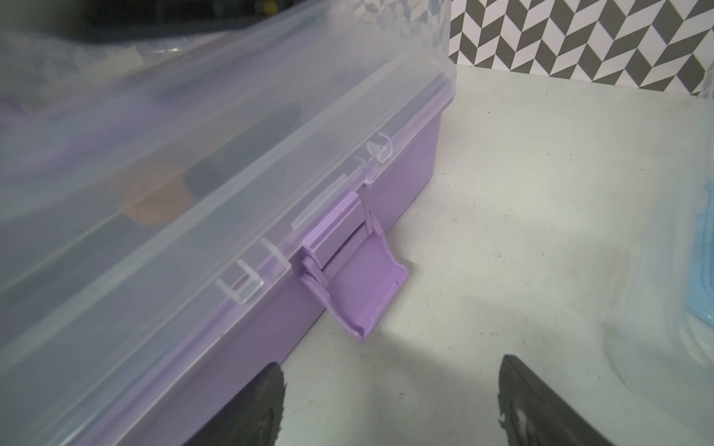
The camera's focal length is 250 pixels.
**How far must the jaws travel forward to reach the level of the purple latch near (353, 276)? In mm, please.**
About 50mm, forward only.

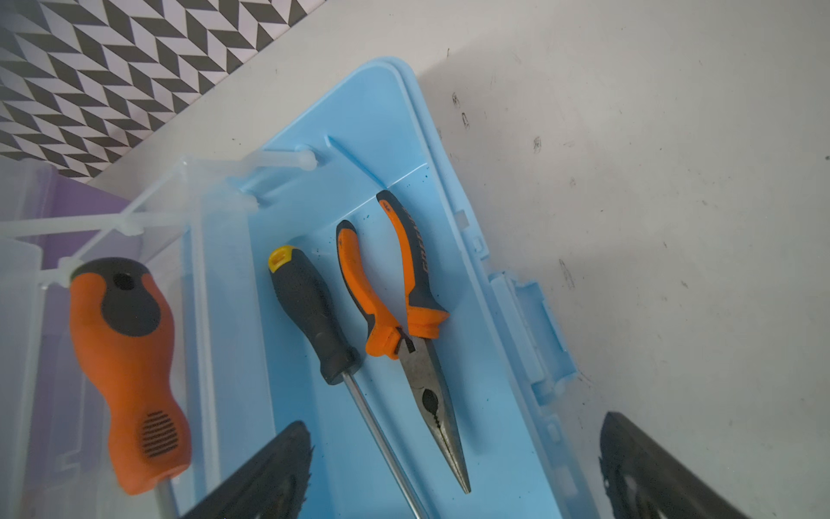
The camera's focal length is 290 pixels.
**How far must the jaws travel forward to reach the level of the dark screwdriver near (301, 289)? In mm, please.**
About 104mm, forward only.

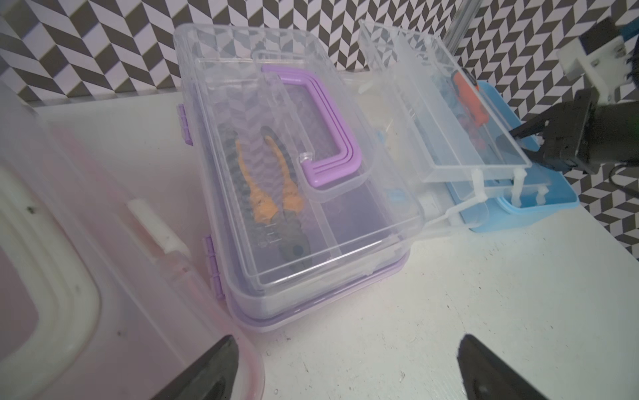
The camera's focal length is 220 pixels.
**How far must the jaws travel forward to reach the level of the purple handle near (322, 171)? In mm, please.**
About 104mm, forward only.

